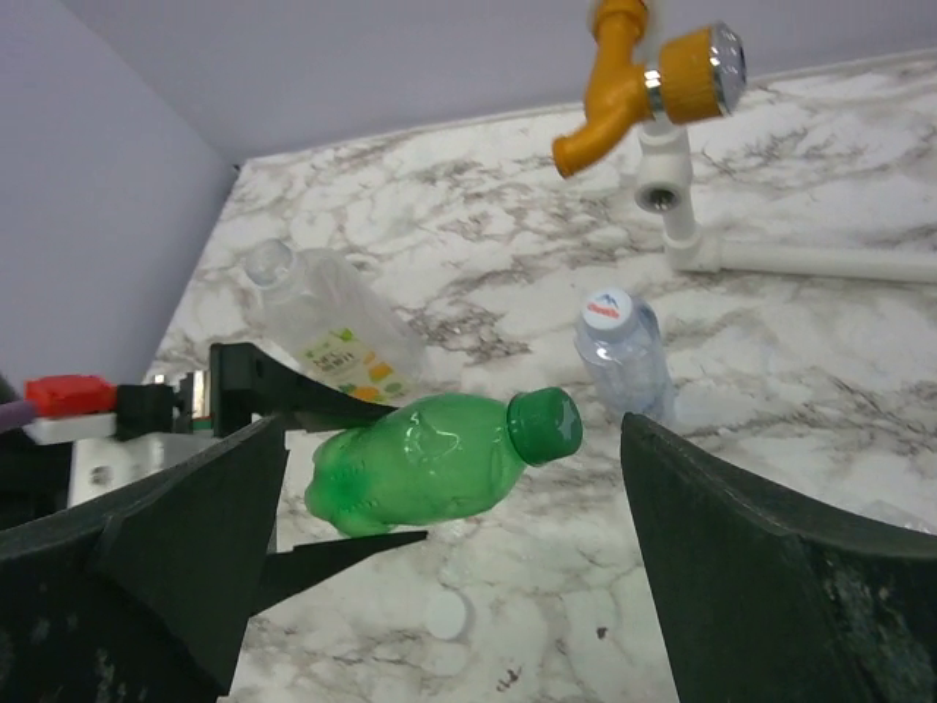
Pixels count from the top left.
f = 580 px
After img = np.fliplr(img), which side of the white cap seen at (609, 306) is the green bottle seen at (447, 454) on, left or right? right
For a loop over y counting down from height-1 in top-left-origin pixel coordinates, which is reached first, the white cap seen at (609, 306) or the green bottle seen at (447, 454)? the green bottle
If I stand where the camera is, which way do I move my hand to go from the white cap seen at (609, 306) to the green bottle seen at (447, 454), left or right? left
